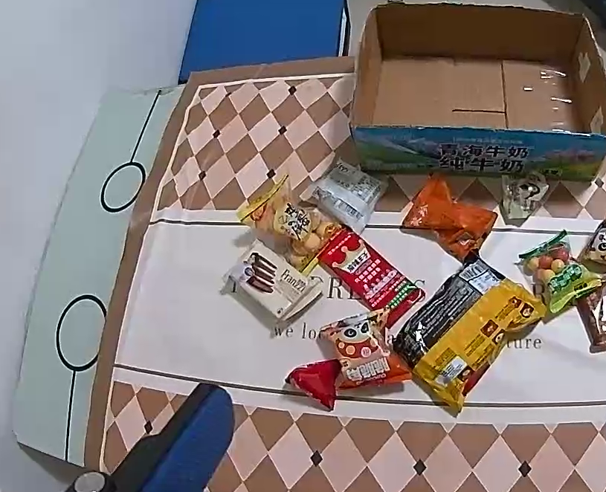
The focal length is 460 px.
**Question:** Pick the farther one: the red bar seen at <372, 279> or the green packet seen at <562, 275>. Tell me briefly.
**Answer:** I'd go with the red bar.

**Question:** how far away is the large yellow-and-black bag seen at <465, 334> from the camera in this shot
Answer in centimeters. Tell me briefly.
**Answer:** I'd estimate 48.9 centimetres.

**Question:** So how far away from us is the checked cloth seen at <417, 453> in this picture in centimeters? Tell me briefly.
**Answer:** About 47.6 centimetres from the camera.

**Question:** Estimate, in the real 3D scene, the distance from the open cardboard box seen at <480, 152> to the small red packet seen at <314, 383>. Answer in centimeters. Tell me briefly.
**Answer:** Just about 36.1 centimetres.

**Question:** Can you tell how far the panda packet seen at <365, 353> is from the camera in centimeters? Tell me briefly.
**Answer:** Estimated at 51.4 centimetres.

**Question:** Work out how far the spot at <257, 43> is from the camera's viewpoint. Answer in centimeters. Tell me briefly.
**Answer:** 112.1 centimetres.

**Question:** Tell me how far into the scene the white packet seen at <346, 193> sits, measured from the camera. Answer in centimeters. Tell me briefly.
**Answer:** Roughly 63.7 centimetres.

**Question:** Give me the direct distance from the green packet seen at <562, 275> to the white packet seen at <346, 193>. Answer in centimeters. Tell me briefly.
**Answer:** I'd say 31.2 centimetres.

